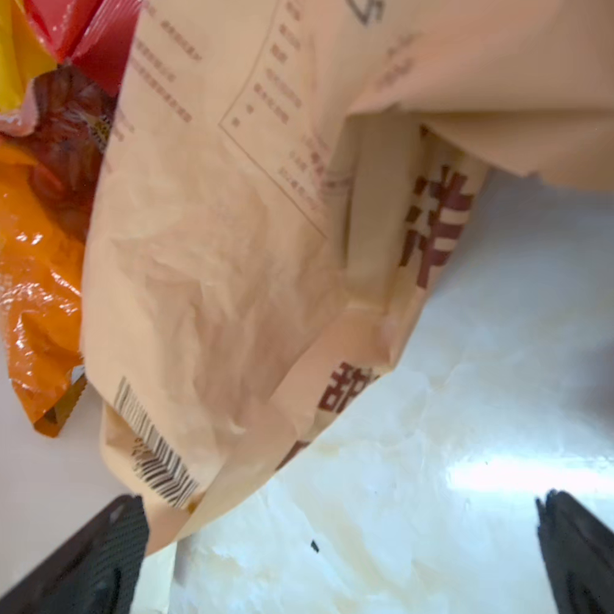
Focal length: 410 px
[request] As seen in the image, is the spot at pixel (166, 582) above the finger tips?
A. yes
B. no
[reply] B. no
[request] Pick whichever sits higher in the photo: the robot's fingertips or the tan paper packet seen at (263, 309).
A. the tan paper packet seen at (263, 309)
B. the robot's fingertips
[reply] A. the tan paper packet seen at (263, 309)
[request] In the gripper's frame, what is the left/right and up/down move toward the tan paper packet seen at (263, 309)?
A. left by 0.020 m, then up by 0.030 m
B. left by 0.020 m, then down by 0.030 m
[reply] A. left by 0.020 m, then up by 0.030 m
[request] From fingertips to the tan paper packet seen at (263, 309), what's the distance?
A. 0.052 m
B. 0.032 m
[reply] A. 0.052 m
